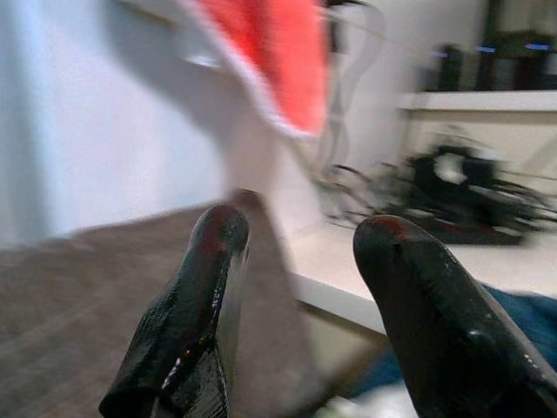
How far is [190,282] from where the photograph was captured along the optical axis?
6.5cm

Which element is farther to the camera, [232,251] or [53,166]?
[53,166]

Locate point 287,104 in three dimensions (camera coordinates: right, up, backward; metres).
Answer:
(0.006, 0.074, -0.262)

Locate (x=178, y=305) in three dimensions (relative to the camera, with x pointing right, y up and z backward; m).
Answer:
(-0.017, -0.018, -0.061)

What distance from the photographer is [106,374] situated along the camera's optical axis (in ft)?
0.780

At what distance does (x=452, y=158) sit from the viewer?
599 mm

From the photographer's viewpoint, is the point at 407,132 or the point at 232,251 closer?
the point at 232,251

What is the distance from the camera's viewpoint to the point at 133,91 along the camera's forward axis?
28.5cm

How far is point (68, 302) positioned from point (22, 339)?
0.031m

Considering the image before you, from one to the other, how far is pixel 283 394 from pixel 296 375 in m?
0.023

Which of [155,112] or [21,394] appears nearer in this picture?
[21,394]

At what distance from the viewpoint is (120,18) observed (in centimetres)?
26.6

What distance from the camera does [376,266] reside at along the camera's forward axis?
86mm

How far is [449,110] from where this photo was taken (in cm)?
81.8

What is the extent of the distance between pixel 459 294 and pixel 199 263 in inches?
1.89

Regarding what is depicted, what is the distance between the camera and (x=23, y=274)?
0.724 ft

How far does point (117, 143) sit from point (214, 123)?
99mm

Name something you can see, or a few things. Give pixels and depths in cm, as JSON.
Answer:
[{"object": "red cloth", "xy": [271, 52], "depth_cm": 24.8}]
